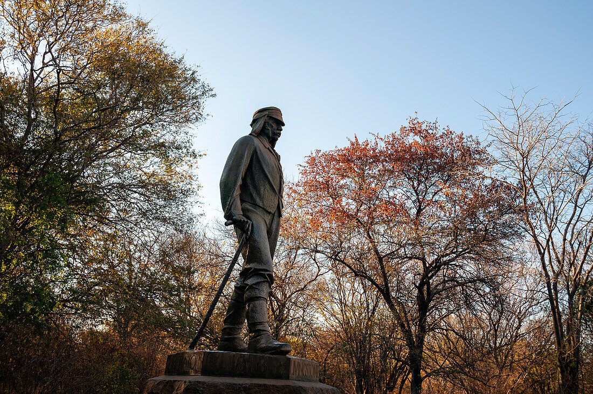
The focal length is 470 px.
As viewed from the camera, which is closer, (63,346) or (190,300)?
(63,346)

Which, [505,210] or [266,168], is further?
[505,210]

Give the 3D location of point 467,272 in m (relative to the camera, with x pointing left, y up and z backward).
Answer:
(-5.66, -2.49, -15.42)

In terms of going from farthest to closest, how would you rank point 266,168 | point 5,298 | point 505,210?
point 505,210
point 5,298
point 266,168

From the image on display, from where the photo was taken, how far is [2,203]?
11273 mm

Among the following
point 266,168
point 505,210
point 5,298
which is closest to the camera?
point 266,168

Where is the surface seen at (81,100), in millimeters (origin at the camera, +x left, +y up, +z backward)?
(6216, 2800, -13500)

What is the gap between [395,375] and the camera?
16.7m

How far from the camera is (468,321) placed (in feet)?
56.9

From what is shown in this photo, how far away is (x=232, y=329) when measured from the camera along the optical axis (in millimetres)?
4168

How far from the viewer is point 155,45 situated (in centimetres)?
1554

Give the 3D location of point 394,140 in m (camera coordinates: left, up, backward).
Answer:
(-4.26, 2.45, -20.33)

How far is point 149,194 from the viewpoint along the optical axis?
48.6 ft

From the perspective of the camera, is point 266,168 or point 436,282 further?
point 436,282

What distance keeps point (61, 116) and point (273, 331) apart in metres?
9.22

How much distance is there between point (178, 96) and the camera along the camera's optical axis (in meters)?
15.0

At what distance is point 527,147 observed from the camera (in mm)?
14289

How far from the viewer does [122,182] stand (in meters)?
14.4

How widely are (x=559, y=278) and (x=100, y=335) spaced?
13.2 metres

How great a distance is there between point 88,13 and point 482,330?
1708cm

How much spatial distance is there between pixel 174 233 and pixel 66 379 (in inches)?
200

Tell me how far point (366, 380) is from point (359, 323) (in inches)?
78.0

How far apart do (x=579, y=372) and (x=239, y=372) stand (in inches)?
568
